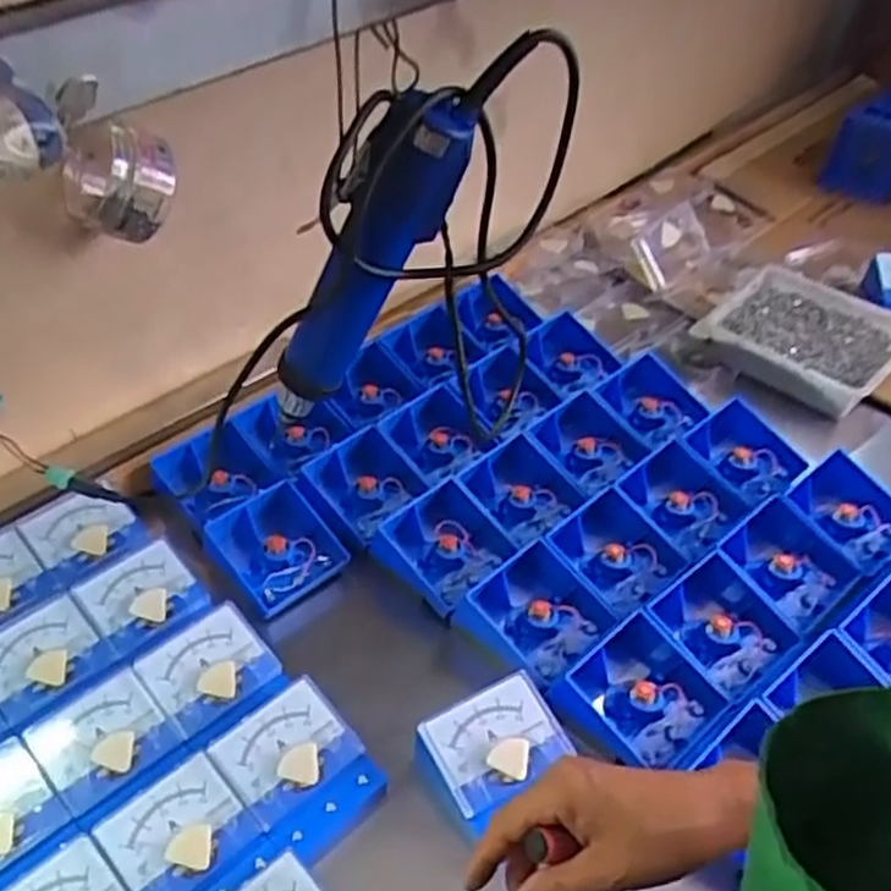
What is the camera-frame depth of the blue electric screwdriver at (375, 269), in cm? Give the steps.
Opposite edges: (471, 110), (285, 408)
True size across the line of sight ≈ 20.2 cm
Size in pixels = √((471 - 285)² + (408 - 110)²) = 351 px
Focal length ≈ 850 px
Depth = focal length · true size / size in pixels = 850 · 20.2 / 351 = 48.9 cm
